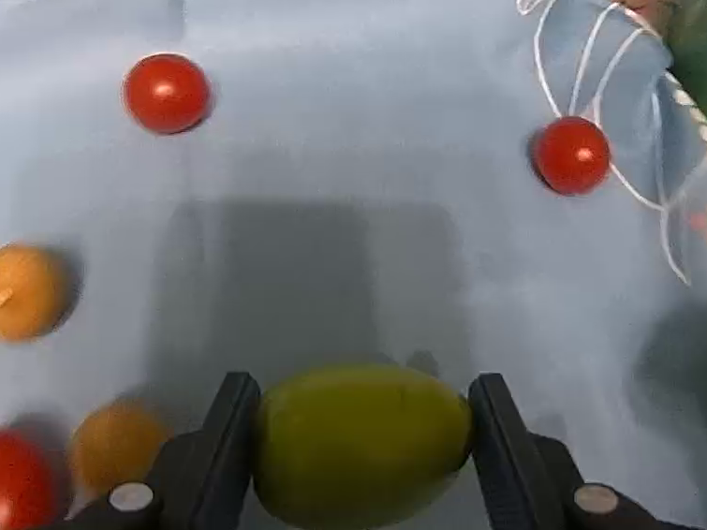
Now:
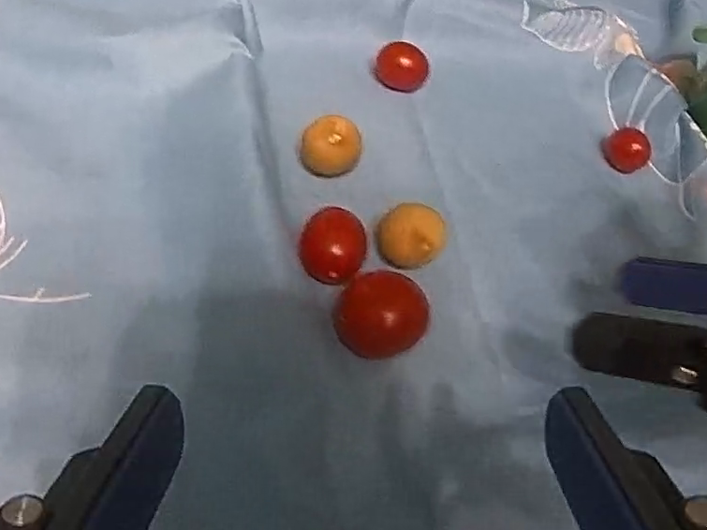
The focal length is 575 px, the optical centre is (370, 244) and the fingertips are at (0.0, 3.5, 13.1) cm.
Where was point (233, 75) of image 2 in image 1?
out of view
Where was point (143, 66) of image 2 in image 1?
out of view
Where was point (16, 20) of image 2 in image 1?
out of view
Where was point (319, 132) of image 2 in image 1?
out of view
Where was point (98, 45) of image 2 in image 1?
out of view
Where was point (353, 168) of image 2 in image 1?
[69, 313]
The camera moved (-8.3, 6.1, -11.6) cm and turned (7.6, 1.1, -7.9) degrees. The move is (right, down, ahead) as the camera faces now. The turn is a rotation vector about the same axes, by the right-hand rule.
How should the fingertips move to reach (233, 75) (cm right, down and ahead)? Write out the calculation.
In image 1: out of view, so can't triangulate
Depth by eye ≈ 23.2 cm
Right of the camera ≈ -5.8 cm
Down from the camera ≈ -7.2 cm
From the fingertips = (right, down, depth) - fingertips = (-5.8, -7.2, 23.2) - (0.0, 3.5, 13.1) = (-5.8, -10.7, 10.1) cm
Between the fingers? no
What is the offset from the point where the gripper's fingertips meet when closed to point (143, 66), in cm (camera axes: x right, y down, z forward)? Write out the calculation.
In image 1: out of view, so can't triangulate
Depth by eye ≈ 23.3 cm
Right of the camera ≈ -10.1 cm
Down from the camera ≈ -7.9 cm
From the fingertips = (right, down, depth) - fingertips = (-10.1, -7.9, 23.3) - (0.0, 3.5, 13.1) = (-10.1, -11.4, 10.2) cm
Between the fingers? no
